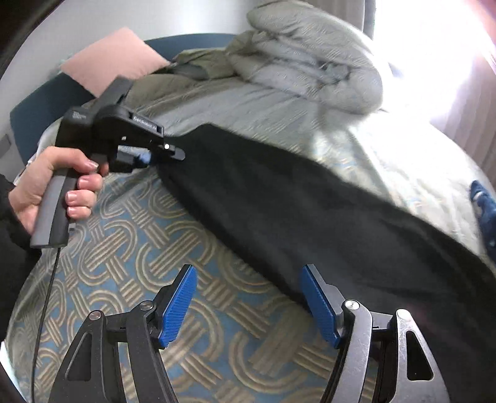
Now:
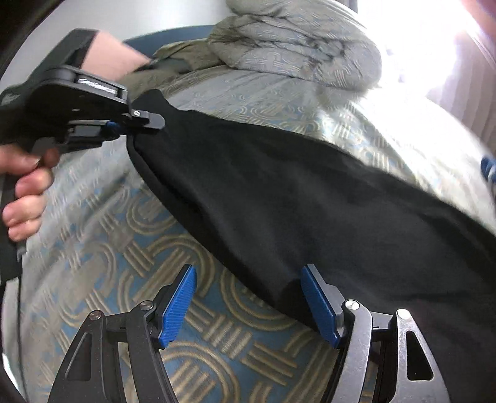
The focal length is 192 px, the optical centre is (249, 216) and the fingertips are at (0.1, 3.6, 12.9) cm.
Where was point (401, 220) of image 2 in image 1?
[375, 230]
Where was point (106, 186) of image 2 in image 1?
[129, 177]
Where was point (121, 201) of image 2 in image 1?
[144, 191]
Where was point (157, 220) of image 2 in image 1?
[173, 208]
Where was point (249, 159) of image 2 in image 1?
[250, 169]
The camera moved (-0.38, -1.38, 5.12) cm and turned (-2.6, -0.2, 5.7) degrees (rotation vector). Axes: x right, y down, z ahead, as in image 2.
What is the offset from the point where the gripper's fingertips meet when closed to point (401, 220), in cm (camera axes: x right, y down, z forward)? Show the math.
Same point in image 1: (375, 230)
Lens distortion: too large to triangulate
Depth ≈ 13.3 cm
Right of the camera ≈ 13.8 cm
Down from the camera ≈ 0.3 cm
From the fingertips = (right, down, depth) - fingertips = (13.8, 0.3, 13.3) - (0.1, 3.6, 12.9) = (13.7, -3.3, 0.4) cm
Between the fingers? no
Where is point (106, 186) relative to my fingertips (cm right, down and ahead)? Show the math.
Same point in image 1: (129, 177)
Lens distortion: too large to triangulate
Depth ≈ 19.4 cm
Right of the camera ≈ -18.2 cm
Down from the camera ≈ -3.9 cm
From the fingertips = (right, down, depth) - fingertips = (-18.2, -3.9, 19.4) - (0.1, 3.6, 12.9) = (-18.3, -7.5, 6.5) cm
Between the fingers? no
